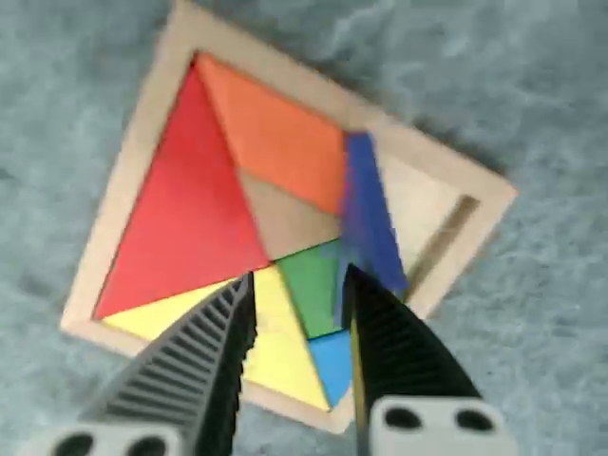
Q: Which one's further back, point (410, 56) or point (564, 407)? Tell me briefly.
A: Between point (410, 56) and point (564, 407), the one lying at greater depth is point (564, 407).
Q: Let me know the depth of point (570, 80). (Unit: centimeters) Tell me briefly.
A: From the viewpoint of this photo, point (570, 80) is 12.3 centimetres away.
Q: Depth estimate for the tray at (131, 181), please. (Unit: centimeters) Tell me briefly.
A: The depth of the tray at (131, 181) is 12.8 centimetres.
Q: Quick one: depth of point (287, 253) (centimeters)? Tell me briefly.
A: Point (287, 253) lies at roughly 13.7 centimetres from the camera.
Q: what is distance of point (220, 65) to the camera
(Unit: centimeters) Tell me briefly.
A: The camera is separated from point (220, 65) by 11.4 centimetres.
